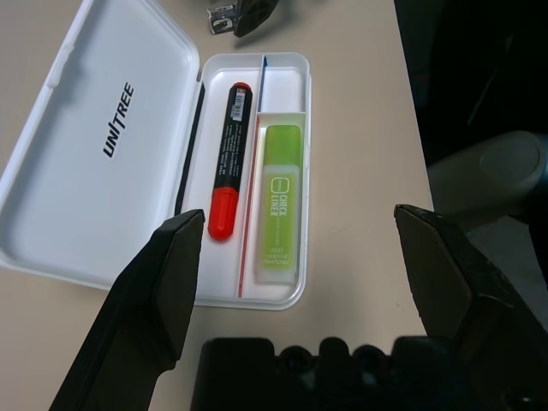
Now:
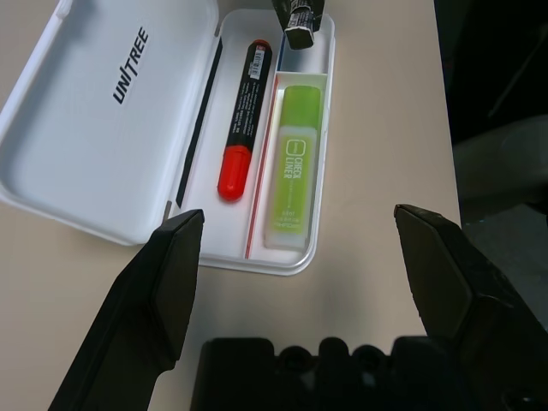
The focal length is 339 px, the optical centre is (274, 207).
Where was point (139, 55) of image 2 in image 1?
[126, 108]
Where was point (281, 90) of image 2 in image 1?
[263, 129]
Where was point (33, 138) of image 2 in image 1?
[30, 202]
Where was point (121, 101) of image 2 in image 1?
[111, 155]
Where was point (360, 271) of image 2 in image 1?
[349, 301]
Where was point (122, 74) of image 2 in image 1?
[111, 128]
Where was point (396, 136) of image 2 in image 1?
[375, 167]
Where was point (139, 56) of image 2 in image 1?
[125, 110]
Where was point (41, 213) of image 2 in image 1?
[39, 273]
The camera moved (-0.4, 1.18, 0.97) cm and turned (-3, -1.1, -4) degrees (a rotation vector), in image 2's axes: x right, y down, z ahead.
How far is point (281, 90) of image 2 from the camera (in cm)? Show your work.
Match in image 1: (263, 129)
Lens distortion: small
With the camera's turn undone = (263, 129) rotated by (3, 1.1, 4) degrees = (276, 110)
Disparity in y = 110 - 90 = 20 px
Pixels from centre = 110 - 207 = -97 px
Depth = (focal length · move down - pixels from centre · move ahead) / disparity = (339 · 1.18 - (-97) · 0.97) / 20 = (400.02 - (-94.09)) / 20 = 494.11 / 20 = 24.7 cm
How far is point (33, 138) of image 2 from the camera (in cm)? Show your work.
Match in image 1: (30, 202)
Lens distortion: small
With the camera's turn undone = (30, 202) rotated by (3, 1.1, 4) degrees = (40, 168)
Disparity in y = 168 - 138 = 30 px
Pixels from centre = 168 - 207 = -39 px
Depth = (focal length · move down - pixels from centre · move ahead) / disparity = (339 · 1.18 - (-39) · 0.97) / 30 = (400.02 - (-37.83)) / 30 = 437.85 / 30 = 14.6 cm
